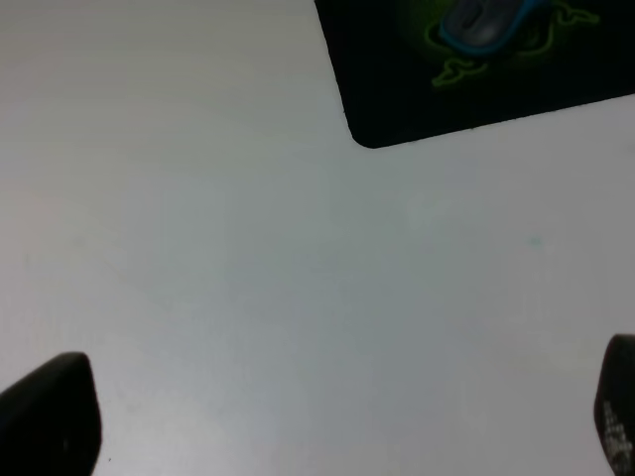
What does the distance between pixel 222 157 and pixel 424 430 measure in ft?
0.805

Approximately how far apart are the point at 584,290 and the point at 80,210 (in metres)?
0.349

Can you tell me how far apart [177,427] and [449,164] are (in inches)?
10.02

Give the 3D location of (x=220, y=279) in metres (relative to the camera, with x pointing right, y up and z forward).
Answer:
(-0.069, -0.025, 0.403)

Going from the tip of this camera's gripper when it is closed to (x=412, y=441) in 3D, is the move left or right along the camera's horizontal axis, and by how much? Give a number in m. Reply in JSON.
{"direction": "right", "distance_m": 0.046}

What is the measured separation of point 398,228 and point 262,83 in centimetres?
17.8

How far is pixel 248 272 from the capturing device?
0.403 metres

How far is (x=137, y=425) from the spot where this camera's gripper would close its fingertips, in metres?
0.040

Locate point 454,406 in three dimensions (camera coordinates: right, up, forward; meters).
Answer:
(0.075, -0.094, 0.347)

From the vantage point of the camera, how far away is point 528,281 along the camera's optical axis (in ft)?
1.253

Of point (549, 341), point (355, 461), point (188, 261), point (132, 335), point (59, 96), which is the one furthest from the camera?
point (59, 96)

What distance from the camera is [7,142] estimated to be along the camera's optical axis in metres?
0.482

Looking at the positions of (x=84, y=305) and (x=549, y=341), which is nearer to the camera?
(x=549, y=341)

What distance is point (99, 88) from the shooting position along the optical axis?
505mm

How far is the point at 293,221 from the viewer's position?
16.55 inches

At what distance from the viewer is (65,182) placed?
0.456 m

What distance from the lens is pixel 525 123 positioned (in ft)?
1.469

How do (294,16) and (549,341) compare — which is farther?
(294,16)

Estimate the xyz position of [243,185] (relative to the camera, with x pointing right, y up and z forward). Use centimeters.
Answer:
(-5.8, 4.1, 44.1)

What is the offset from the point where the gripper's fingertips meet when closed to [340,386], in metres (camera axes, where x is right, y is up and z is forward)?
(0.007, -0.056, 0.234)

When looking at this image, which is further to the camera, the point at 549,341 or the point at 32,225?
the point at 32,225

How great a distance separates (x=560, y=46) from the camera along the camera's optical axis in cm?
48.3

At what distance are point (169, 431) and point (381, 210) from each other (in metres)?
0.197

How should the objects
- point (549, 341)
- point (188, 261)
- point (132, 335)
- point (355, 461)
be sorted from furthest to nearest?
point (188, 261) → point (132, 335) → point (549, 341) → point (355, 461)

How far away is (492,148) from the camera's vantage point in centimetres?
43.8

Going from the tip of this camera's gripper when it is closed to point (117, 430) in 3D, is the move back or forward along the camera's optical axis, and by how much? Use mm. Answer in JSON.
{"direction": "back", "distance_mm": 25}

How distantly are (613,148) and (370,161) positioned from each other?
0.562 feet
